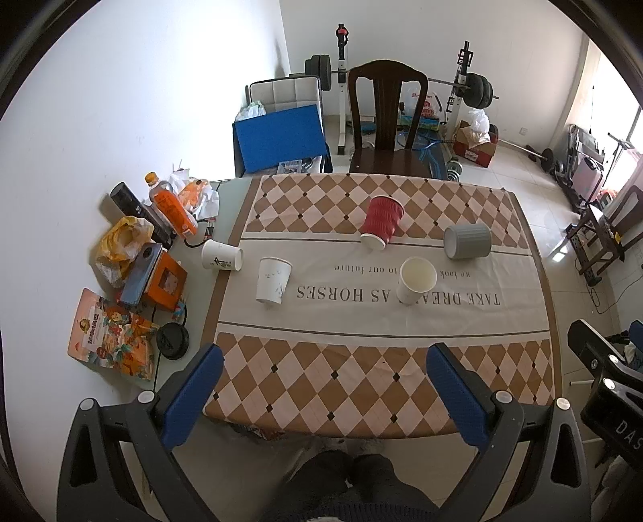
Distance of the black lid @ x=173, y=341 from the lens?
48.8 cm

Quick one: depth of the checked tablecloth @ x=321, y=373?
46.1 cm

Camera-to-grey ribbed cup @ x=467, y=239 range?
49.3 cm

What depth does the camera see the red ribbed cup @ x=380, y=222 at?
54.1 cm

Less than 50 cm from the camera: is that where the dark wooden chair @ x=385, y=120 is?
Nope

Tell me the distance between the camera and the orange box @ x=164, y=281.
50.4 cm

